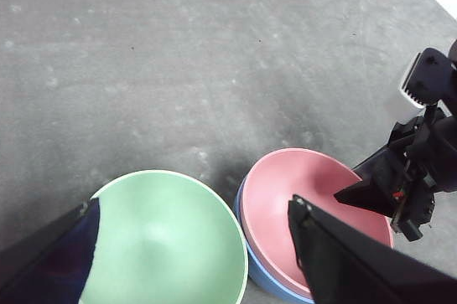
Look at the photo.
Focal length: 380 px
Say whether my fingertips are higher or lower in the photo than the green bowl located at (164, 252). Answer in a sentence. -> The fingertips are higher in the photo.
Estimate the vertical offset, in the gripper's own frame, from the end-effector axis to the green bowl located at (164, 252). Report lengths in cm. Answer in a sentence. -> The green bowl located at (164, 252) is 17.1 centimetres down.
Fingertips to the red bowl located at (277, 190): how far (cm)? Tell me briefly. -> About 31.2 centimetres.
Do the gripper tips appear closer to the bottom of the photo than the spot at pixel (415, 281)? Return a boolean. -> False.
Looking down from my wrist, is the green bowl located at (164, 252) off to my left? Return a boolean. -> True
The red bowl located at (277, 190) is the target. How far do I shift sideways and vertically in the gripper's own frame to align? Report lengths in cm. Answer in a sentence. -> Aligning the claw with the red bowl located at (277, 190) in the tool frame takes 9.2 centimetres right and 14.0 centimetres down.
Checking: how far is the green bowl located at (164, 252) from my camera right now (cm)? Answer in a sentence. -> It's roughly 37.6 centimetres from the lens.
